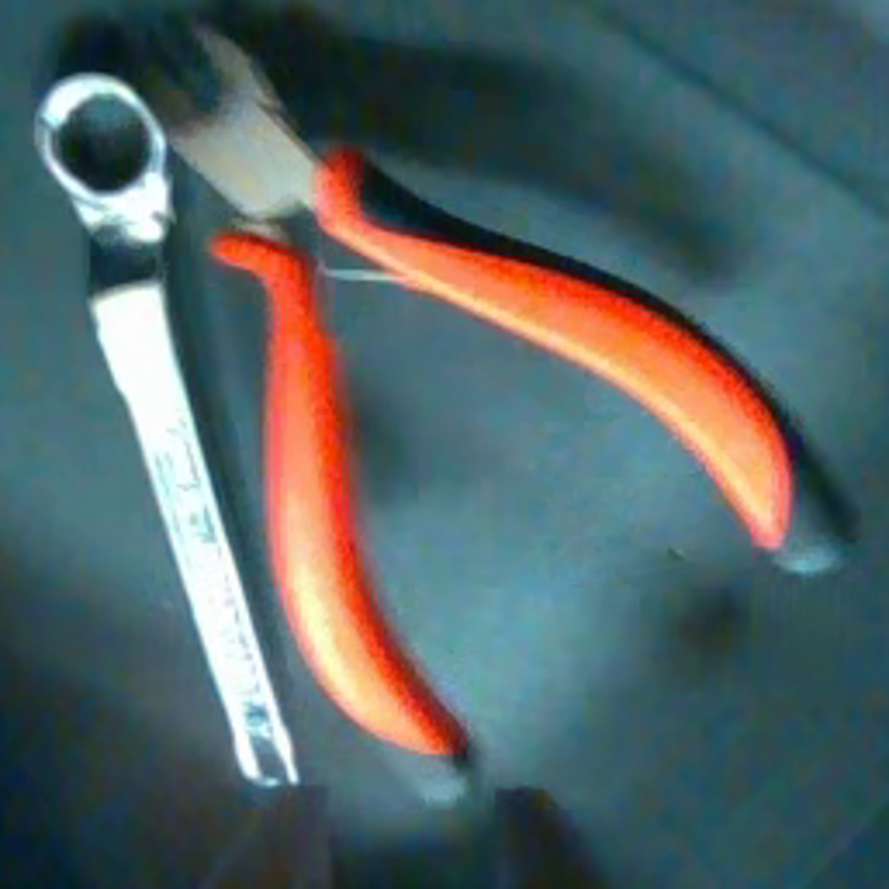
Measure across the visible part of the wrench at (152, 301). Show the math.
Actual size ≈ 10.2 cm
Edge pixels: (79, 73), (273, 680)
Size in the image = √((273 - 79)² + (680 - 73)²) = 637 px
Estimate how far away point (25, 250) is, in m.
0.172
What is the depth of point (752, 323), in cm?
16.7
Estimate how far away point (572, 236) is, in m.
0.165
